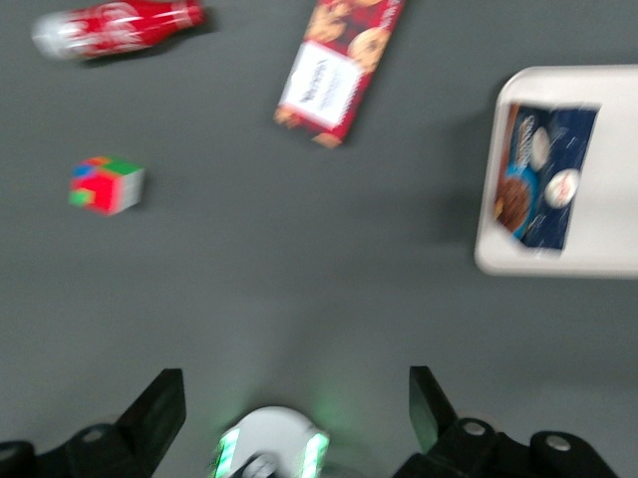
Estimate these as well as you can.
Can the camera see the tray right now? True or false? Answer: true
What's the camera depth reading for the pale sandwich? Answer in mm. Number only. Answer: not in the image
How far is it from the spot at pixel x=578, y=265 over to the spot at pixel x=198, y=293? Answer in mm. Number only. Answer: 522
